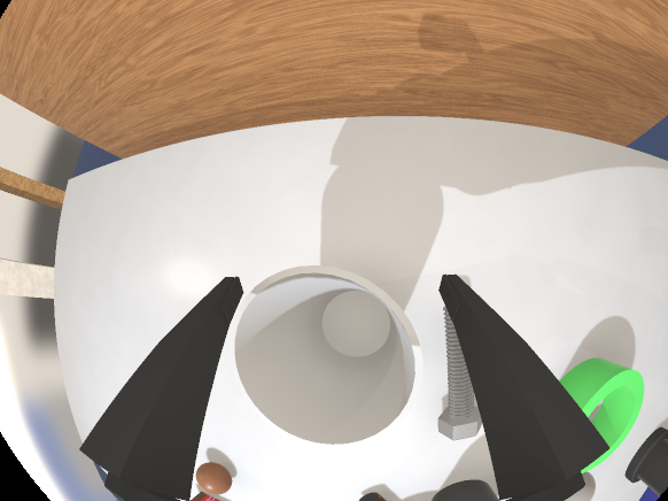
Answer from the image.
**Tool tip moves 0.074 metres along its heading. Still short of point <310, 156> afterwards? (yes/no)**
Yes

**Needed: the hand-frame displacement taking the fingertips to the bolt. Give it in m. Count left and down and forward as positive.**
-0.080, +0.102, -0.007

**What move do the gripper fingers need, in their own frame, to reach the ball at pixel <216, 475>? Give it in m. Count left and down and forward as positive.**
+0.143, +0.238, -0.062

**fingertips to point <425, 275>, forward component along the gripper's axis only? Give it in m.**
0.069

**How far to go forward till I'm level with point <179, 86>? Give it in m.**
0.312

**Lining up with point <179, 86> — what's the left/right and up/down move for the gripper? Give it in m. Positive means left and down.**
+0.273, -0.130

